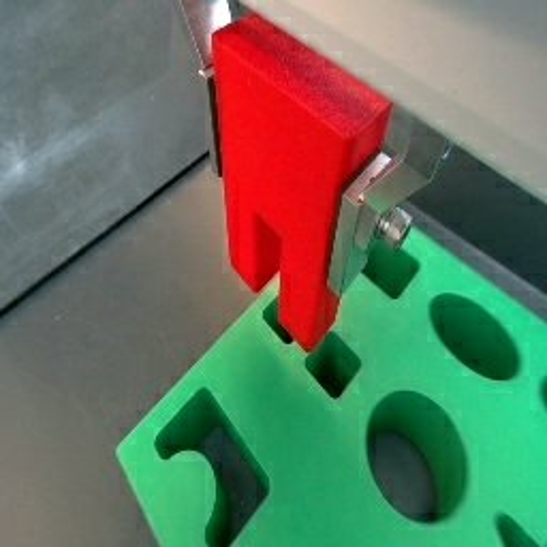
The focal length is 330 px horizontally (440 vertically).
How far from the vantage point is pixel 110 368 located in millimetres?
272

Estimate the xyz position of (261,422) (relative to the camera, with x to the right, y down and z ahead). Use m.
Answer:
(-0.003, 0.064, 0.192)

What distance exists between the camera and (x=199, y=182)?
1.226ft

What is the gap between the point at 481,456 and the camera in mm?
175

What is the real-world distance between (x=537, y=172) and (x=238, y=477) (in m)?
0.213

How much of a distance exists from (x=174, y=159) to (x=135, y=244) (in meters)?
0.089

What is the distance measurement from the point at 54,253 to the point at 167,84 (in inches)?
7.22

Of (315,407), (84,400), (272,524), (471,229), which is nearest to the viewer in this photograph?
(272,524)

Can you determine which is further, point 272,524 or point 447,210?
point 447,210

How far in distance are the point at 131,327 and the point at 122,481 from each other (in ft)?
0.315

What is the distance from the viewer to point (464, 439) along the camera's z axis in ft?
0.591

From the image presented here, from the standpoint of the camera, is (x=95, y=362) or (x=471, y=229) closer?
(x=95, y=362)

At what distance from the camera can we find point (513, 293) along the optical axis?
279 millimetres

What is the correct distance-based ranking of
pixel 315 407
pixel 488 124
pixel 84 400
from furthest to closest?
1. pixel 84 400
2. pixel 315 407
3. pixel 488 124

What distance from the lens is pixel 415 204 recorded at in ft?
1.106

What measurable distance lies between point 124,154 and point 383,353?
0.298 m

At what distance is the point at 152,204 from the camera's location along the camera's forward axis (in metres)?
0.363

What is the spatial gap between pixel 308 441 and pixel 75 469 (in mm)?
171

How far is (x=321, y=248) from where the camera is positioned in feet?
0.427

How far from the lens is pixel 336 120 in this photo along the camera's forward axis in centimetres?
10.1

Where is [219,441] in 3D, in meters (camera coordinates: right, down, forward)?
(-0.034, 0.090, 0.236)

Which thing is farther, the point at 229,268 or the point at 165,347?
the point at 229,268

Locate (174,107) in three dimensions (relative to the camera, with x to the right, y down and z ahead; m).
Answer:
(-0.106, -0.142, 0.379)
